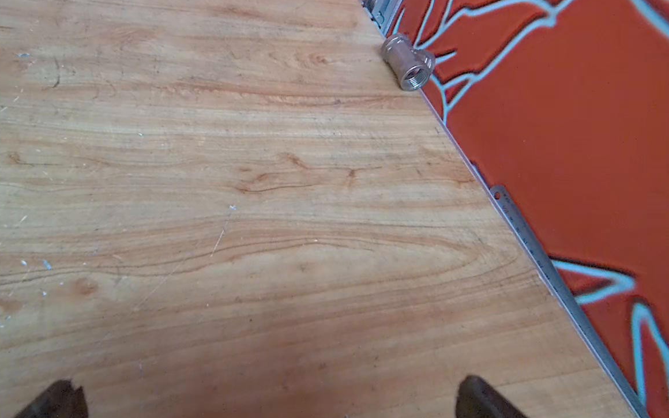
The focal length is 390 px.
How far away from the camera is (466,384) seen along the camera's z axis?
0.105m

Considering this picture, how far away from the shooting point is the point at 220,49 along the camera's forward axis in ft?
0.981

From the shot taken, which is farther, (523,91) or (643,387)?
(523,91)

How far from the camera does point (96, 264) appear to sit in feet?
0.549

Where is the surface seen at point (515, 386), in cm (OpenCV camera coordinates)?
(8.8, 8.3, 22.2)

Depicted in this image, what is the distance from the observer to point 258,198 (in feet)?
0.743

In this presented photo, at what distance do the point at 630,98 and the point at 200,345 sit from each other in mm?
318

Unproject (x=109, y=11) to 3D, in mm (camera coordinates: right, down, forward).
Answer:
(-180, -148, 276)

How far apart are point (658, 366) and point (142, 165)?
351 millimetres

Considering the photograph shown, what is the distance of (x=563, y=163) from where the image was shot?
0.343 meters

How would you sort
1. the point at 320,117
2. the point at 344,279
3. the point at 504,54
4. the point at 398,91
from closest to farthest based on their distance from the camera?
the point at 344,279 < the point at 320,117 < the point at 398,91 < the point at 504,54

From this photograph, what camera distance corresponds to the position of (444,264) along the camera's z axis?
253 mm

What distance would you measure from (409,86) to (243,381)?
0.276 meters

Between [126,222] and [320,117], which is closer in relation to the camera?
[126,222]

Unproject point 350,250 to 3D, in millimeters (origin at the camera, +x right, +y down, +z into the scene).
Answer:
(7, 22, 231)

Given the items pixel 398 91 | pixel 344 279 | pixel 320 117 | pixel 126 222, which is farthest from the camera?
pixel 398 91

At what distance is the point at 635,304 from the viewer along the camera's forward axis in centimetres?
31.0

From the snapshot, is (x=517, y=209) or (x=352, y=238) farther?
(x=517, y=209)

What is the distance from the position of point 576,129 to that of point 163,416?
339 mm

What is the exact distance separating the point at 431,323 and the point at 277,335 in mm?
87

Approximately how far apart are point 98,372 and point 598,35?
1.234 feet

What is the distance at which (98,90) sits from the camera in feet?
0.741

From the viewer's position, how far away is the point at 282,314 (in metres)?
0.192
